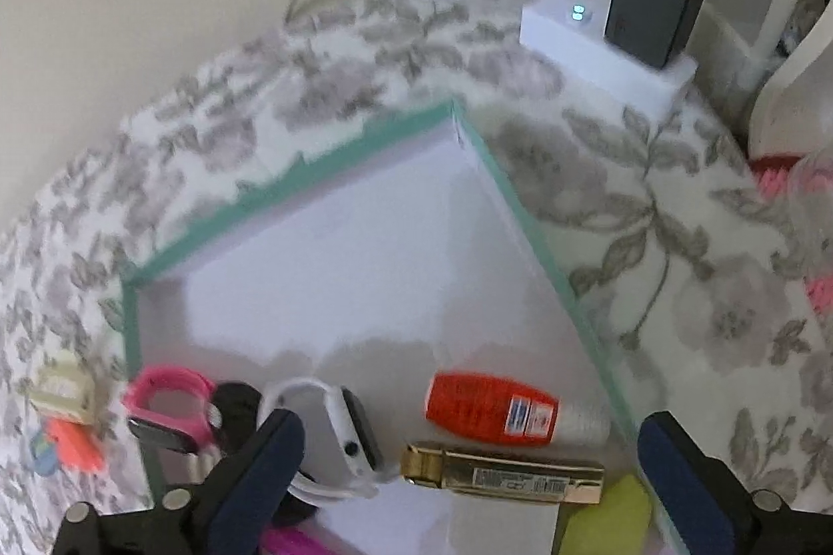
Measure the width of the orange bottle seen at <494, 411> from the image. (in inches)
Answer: approx. 1.0 in
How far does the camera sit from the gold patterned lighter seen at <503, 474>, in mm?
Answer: approx. 147 mm
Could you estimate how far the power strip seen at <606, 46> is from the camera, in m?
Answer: approx. 0.205 m
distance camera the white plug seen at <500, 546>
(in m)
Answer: approx. 0.134 m
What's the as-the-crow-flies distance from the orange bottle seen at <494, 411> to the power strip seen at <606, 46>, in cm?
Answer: approx. 21.4 cm
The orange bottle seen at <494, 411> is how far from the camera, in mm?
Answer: approx. 156 mm
